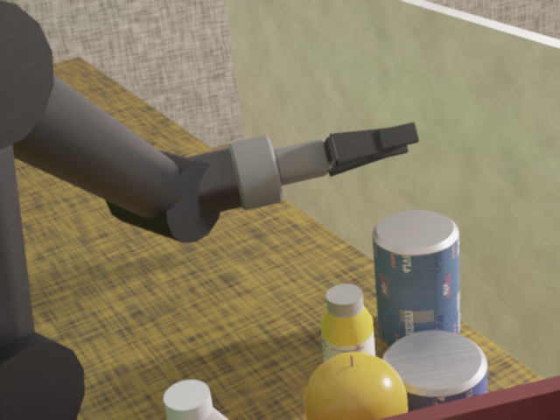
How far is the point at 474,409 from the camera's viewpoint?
22.19 inches

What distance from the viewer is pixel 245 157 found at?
85.7 cm

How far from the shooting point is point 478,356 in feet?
2.43

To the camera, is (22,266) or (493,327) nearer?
(22,266)

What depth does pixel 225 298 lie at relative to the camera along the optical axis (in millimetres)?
918

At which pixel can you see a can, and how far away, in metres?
[416,274], 0.763 metres

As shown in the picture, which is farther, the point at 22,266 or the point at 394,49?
the point at 394,49

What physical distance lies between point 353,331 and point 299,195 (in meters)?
1.06

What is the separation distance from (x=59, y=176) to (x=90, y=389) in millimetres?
252

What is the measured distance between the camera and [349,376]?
678mm

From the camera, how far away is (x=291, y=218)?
1.05 m

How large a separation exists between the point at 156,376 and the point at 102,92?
776mm

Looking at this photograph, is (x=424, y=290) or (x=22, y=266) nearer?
(x=22, y=266)

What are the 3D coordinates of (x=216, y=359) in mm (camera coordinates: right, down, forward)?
(-58, 136, 832)

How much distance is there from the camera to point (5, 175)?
0.50m

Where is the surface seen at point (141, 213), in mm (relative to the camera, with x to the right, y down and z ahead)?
(-123, 3, 810)

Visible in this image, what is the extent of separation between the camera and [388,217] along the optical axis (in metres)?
0.81

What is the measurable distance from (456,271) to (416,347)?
76 mm
